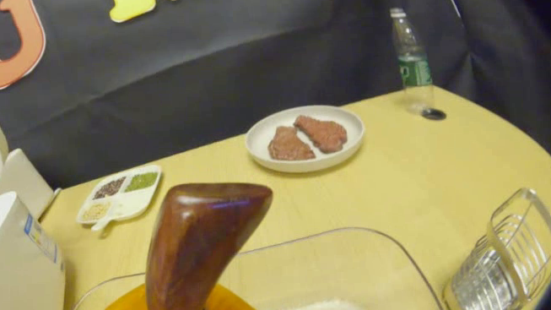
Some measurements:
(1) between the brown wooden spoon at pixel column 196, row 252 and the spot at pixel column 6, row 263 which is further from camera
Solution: The spot at pixel column 6, row 263.
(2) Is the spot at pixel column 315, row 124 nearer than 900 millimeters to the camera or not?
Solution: Yep.
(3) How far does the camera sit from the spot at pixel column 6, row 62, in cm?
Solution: ~39 centimeters.
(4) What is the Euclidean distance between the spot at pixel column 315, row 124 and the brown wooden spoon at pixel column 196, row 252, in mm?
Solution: ~479 millimeters.
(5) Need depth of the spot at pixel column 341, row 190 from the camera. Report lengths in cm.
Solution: ~37 centimeters.
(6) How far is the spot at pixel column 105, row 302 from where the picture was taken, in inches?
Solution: ~9 inches.
